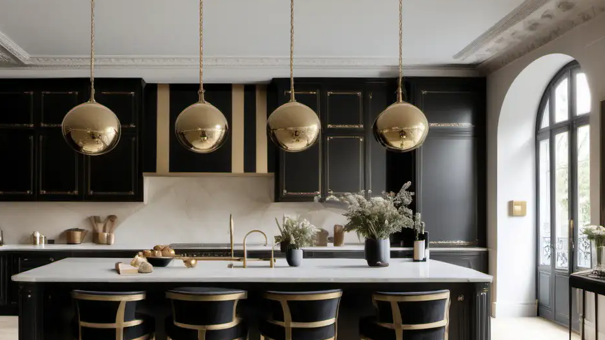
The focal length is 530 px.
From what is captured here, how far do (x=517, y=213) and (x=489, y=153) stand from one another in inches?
29.3

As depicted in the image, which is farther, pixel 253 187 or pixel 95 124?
pixel 253 187

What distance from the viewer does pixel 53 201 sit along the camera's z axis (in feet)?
19.8

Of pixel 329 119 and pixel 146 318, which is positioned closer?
pixel 146 318

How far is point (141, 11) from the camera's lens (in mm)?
4527

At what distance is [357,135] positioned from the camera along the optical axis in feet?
20.9

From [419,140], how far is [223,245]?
3395mm

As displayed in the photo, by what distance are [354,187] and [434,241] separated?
111 centimetres

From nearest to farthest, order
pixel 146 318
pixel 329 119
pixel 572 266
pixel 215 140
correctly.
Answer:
pixel 146 318 < pixel 215 140 < pixel 572 266 < pixel 329 119

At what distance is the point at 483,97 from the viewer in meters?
6.40

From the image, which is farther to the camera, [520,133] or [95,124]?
[520,133]

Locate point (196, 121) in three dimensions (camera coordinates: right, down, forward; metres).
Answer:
(-0.67, -0.30, 3.37)

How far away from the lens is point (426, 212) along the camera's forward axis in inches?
242

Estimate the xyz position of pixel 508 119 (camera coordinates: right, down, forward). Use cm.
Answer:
(227, -54, 609)

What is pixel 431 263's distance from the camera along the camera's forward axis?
3.82 metres

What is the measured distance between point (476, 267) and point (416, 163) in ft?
4.50

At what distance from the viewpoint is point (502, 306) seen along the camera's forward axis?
5985mm

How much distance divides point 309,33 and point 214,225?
2.65m

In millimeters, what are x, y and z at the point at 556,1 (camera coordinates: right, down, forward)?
(2015, -1328, 4478)

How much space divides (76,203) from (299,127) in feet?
13.7

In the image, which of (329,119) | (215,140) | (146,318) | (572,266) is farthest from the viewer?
(329,119)

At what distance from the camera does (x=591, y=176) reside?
4.77 m

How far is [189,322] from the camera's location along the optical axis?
2.71m
